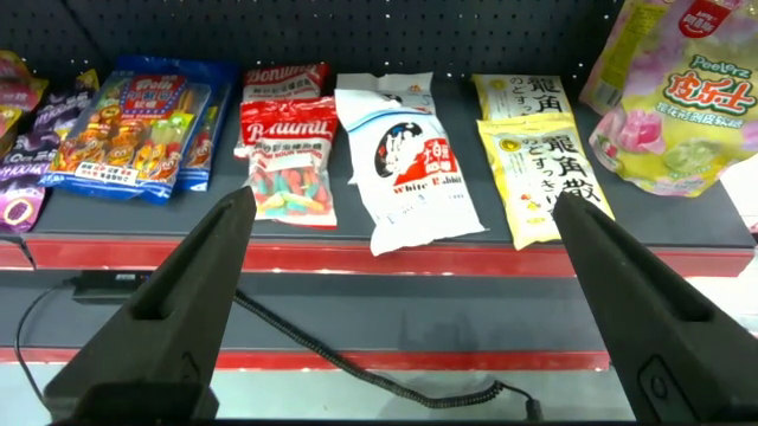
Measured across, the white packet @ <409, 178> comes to 5 in.
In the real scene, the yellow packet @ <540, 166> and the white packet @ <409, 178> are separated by 7 in, point to point.
